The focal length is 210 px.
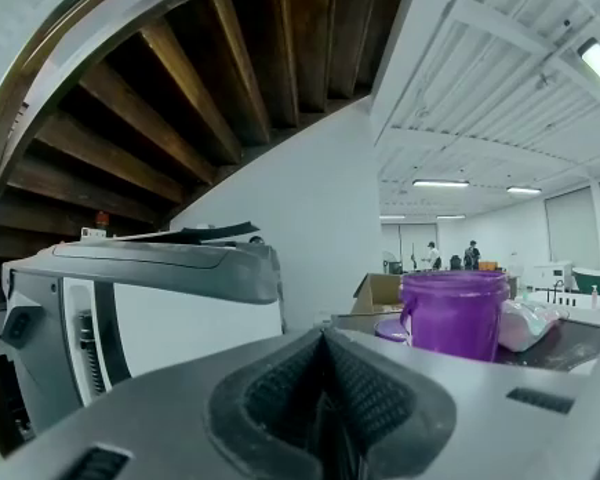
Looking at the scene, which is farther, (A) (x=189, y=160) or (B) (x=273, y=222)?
(B) (x=273, y=222)

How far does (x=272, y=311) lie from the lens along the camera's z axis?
0.409 meters

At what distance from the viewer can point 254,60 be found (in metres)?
0.902

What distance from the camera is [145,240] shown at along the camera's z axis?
41.8cm

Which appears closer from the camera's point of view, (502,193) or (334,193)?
(334,193)

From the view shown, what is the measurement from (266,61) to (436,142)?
257.8 centimetres

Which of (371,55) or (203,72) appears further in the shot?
(371,55)

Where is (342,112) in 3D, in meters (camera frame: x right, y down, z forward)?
(0.358, -1.111, 1.605)

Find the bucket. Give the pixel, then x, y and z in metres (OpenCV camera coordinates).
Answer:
[457,308], at (0.188, 0.086, 0.208)

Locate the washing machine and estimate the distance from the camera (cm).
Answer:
[135,293], 26.9 cm

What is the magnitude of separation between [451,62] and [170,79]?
2.051 metres

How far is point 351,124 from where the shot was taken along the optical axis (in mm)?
1621

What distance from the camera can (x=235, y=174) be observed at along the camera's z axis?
1.571 metres

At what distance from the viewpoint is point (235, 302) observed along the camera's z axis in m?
0.326

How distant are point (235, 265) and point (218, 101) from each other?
44.35 inches

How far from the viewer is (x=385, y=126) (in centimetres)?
189.1

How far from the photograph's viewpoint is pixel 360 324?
55.5 centimetres

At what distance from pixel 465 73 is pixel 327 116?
1.371 m

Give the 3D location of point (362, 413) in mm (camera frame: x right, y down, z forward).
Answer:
(23, 69, 68)
